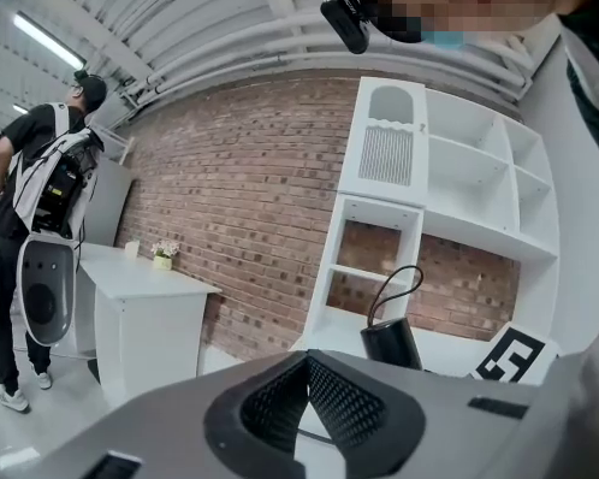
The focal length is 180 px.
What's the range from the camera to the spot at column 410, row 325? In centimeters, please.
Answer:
71.7 centimeters.
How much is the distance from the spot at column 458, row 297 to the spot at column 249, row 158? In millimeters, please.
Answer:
1452 millimeters.
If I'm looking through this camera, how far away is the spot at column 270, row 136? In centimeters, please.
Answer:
114.0 centimeters.
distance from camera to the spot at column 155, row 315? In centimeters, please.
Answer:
58.9 centimeters.
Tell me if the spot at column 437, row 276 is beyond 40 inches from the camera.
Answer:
No.
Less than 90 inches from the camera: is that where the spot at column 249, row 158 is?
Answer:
Yes.
